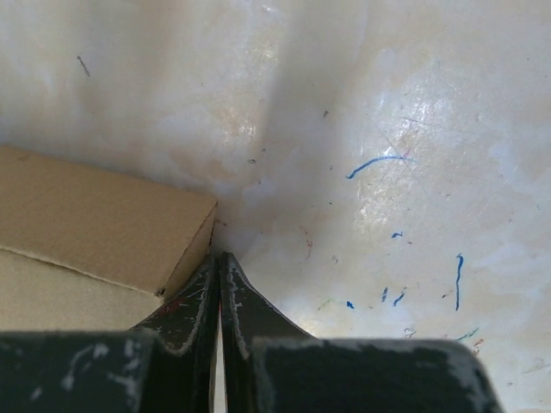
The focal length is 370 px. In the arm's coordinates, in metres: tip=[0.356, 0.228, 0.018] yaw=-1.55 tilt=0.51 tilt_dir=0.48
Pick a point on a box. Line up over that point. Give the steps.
Box: pixel (30, 241)
Going straight down, the gripper lands at: (221, 257)
Offset right in the picture ≈ -0.042 m
Offset up in the picture ≈ 0.028 m
Picture right, in the arm's axes = (cos(yaw), sin(yaw)) = (cos(-1.55), sin(-1.55)) = (0.021, -1.000)
Picture up, in the arm's axes = (-sin(yaw), cos(yaw)) = (1.000, 0.021)
Move = offset right * picture right + offset up * picture up = -0.042 * (0.021, -1.000) + 0.028 * (1.000, 0.021) = (0.027, 0.043) m
Goal = tip + move = (0.356, 0.228) + (0.027, 0.043) = (0.383, 0.271) m
Distance to move = sqrt(0.027^2 + 0.043^2) = 0.051 m
Already lined up (within 0.02 m)? 0.051 >= 0.02, so no
